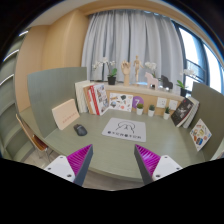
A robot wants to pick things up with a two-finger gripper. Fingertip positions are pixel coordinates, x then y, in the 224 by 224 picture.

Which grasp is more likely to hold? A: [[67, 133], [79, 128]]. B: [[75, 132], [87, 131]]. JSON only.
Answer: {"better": "B", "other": "finger_hits_object"}

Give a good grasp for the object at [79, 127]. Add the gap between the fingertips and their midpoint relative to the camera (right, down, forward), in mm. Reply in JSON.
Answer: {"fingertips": [[74, 134], [86, 128]], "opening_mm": 86, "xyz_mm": [-189, 118, 494]}

